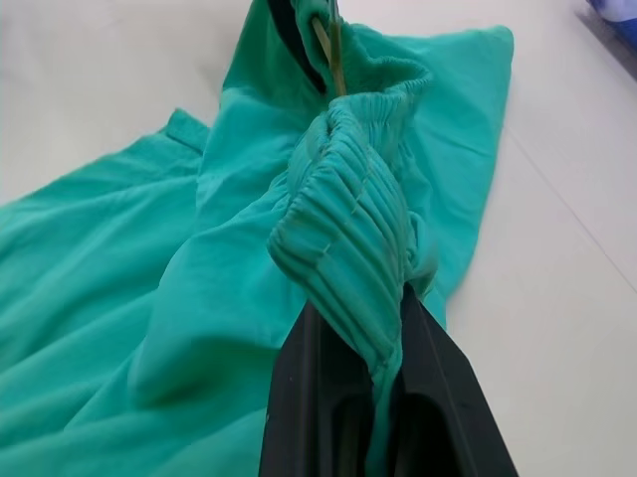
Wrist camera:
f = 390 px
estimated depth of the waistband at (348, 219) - 63 mm.
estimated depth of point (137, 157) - 213 mm.
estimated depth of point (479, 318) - 241 mm.
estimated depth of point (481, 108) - 280 mm.
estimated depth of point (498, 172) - 301 mm.
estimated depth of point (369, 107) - 97 mm.
